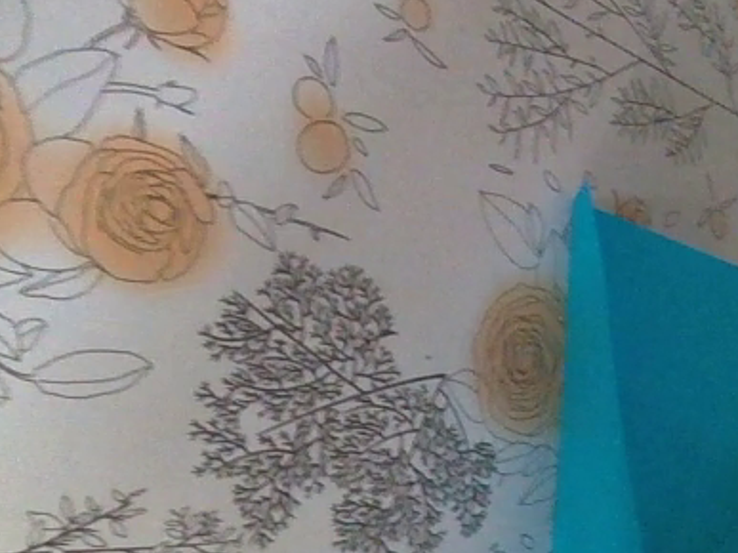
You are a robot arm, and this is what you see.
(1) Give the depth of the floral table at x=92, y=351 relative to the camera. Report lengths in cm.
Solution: 12.8 centimetres
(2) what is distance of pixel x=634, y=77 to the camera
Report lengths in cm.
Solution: 22.5 centimetres
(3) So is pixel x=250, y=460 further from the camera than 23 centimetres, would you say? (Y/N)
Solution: N
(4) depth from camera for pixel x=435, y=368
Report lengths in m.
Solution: 0.174 metres
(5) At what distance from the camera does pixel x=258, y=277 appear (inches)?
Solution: 5.8 inches
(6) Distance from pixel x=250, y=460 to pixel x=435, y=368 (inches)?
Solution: 2.0 inches
